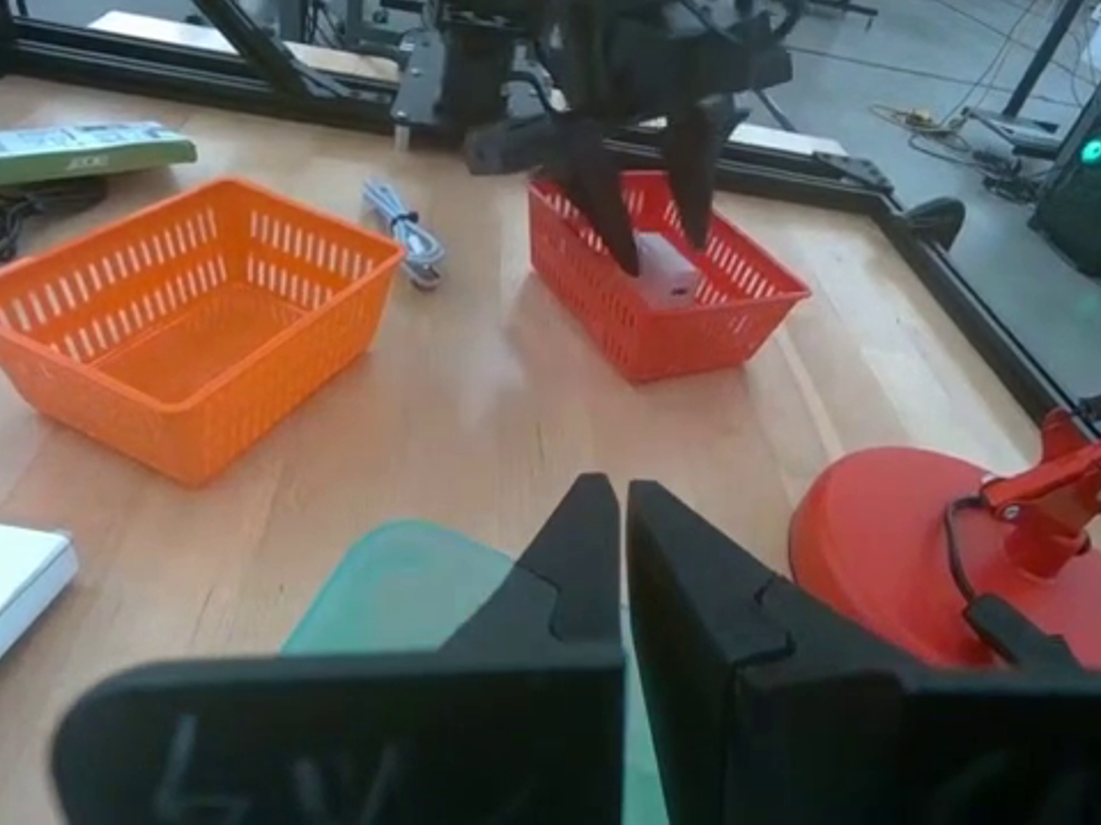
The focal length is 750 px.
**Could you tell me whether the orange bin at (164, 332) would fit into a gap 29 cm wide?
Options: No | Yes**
Yes

